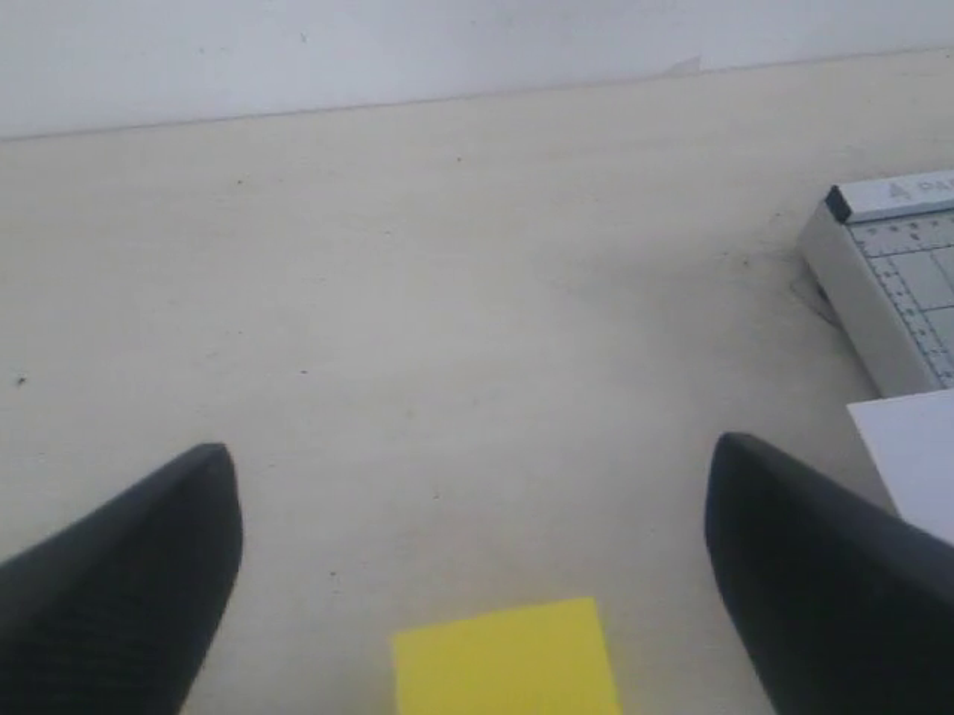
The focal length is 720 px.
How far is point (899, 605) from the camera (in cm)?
7.2
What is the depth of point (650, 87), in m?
0.442
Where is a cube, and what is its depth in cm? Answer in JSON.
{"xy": [507, 665], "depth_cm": 20.4}
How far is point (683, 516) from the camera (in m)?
0.291
